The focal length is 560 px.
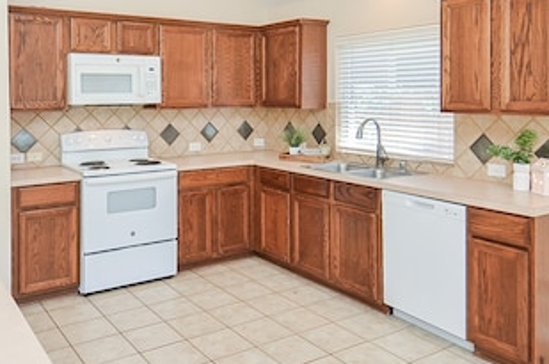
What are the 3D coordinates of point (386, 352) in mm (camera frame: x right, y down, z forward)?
(659, 994, 3423)

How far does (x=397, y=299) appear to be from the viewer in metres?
3.80

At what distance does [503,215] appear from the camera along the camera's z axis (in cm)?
307

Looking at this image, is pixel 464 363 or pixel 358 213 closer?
pixel 464 363

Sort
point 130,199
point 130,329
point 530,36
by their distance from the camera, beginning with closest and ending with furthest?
point 530,36 < point 130,329 < point 130,199

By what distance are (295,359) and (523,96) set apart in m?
1.99

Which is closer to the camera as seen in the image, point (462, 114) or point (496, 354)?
point (496, 354)

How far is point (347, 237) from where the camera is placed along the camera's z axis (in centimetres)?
417

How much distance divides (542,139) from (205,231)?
9.06 feet

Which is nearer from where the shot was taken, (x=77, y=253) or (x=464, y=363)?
(x=464, y=363)

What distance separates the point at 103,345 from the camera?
3.51 metres

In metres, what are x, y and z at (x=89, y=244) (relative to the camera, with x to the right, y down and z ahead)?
(-1.39, 0.45, 4.28)

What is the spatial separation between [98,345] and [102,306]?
65 cm

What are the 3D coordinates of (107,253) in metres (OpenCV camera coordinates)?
(-1.27, 0.53, 4.36)

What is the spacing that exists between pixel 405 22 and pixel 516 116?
1.22m

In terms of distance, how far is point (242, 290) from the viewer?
175 inches

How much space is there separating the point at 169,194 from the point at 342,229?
1.44 meters

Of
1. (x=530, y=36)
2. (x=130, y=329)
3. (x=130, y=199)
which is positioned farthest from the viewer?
(x=130, y=199)

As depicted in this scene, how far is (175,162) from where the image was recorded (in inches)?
200

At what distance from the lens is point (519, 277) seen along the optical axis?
3.03 m

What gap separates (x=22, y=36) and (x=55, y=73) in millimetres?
363

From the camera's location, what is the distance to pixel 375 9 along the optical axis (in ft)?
15.1

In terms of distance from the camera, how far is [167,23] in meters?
4.87
